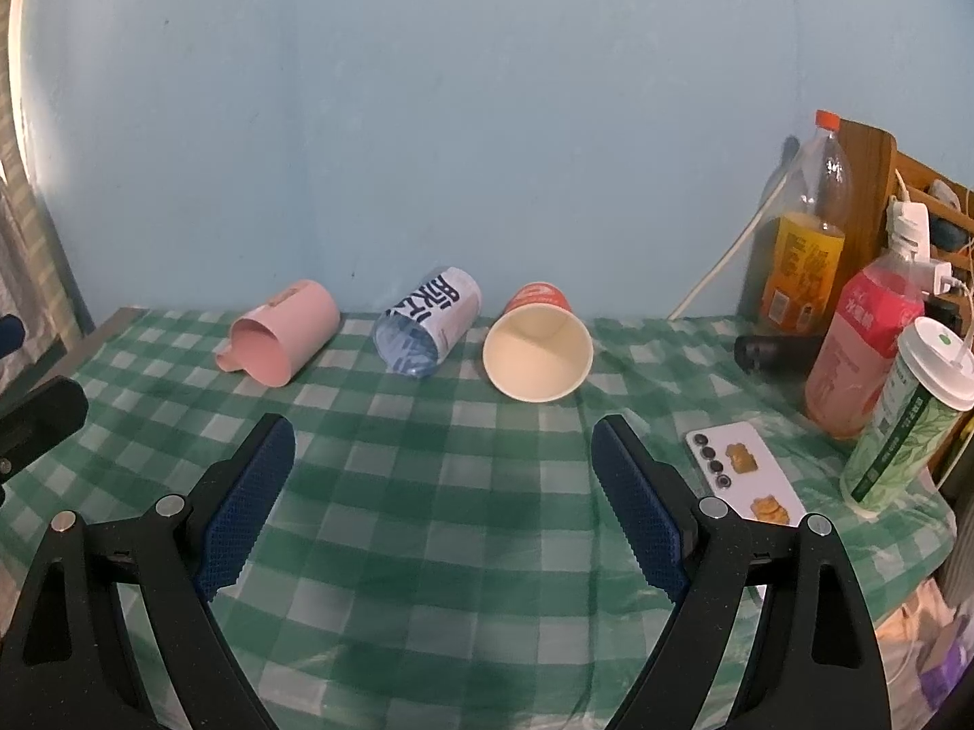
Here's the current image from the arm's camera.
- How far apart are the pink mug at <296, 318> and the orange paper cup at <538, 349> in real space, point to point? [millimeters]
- approx. 221 mm
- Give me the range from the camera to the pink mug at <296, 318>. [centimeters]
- approx. 36.3 cm
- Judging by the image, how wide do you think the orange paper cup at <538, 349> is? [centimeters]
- approx. 8.7 cm
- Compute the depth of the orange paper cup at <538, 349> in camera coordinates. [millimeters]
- approx. 374 mm
